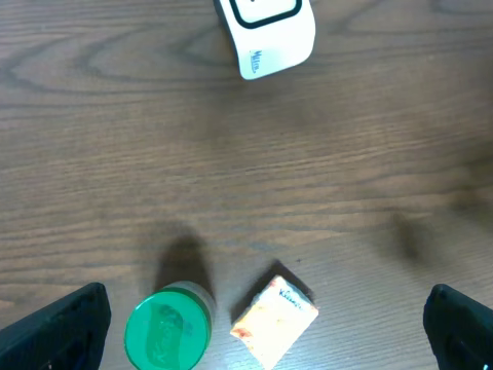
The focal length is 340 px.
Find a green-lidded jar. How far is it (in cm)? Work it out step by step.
Pixel: (172, 319)
Opposite edges: (126, 325), (212, 325)
Size in the image = 212 - 126 = 86 px
True size ≈ 6.5 cm
Distance from the camera = focal length × true size / size in the image = 340 × 6.5 / 86 = 25.7 cm
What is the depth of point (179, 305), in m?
0.260
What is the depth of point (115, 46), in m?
0.387
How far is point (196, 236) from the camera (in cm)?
35.4
